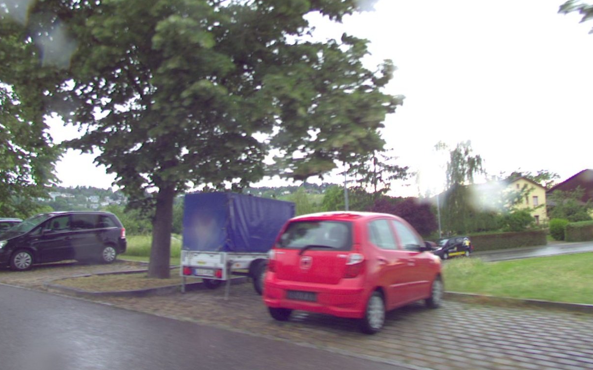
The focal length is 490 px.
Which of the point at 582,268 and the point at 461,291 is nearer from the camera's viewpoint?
the point at 461,291

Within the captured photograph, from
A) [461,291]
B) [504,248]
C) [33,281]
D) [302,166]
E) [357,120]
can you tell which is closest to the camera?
[302,166]

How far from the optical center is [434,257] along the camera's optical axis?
796cm

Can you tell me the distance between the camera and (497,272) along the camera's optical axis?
11.2 metres

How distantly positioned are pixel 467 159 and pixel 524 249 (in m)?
10.9

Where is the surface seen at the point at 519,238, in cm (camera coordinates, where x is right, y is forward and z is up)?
(2314, 5291, -548)

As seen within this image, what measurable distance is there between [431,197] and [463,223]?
4.00 m

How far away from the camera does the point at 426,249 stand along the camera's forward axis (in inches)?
299

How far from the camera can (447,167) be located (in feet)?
182

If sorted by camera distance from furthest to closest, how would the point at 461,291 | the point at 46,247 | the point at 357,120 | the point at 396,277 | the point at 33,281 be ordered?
the point at 46,247 > the point at 33,281 > the point at 461,291 > the point at 357,120 > the point at 396,277

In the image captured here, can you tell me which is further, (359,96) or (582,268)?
(582,268)

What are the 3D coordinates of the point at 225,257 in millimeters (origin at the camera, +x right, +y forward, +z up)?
(-1239, 8443, -1245)

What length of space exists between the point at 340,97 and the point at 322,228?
304 centimetres

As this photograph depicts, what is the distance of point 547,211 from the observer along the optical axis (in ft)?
218

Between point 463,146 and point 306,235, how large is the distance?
159ft

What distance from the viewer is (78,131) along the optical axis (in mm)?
9209

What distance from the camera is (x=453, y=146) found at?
53582 mm

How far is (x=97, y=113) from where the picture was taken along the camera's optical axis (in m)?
9.03

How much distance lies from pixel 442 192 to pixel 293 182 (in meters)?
46.4

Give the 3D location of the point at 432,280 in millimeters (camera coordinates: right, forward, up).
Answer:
(2098, 7750, -1454)

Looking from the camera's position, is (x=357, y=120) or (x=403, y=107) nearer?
(x=357, y=120)

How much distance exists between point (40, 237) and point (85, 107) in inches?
232

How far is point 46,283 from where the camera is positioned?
31.4 ft
